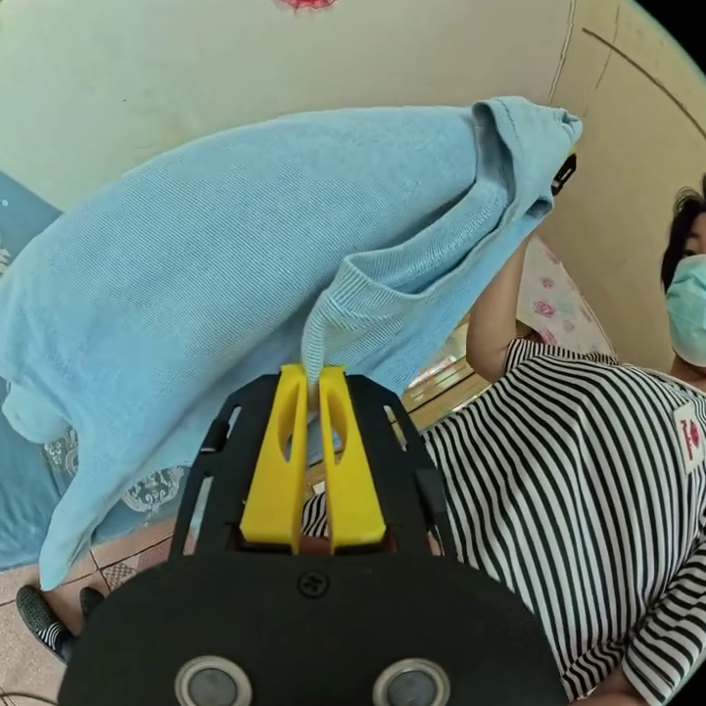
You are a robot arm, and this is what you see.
Q: What's the depth to point x=309, y=599? Reply in plain English.
A: Roughly 4.1 centimetres from the viewpoint.
Q: need distance point x=309, y=599 to point x=392, y=587
Reply in plain English.
A: 1.7 centimetres
Q: depth from camera for point x=350, y=570
Reply in plain English.
A: That's 4.7 centimetres.
Q: How far would I have to move to get from point x=226, y=570 to point x=330, y=607 in a straight line? Reply in plain English.
A: Just about 2.3 centimetres.
Q: Estimate the camera's range to point x=226, y=570. Reply in plain English.
A: Point x=226, y=570 sits about 4.2 centimetres away.
Q: how far away is point x=330, y=607 from the camera in this shot
Reply in plain English.
A: 4.0 centimetres from the camera.
Q: What's the camera depth reading for point x=392, y=587? Reply in plain English.
A: It's roughly 4.5 centimetres from the lens.
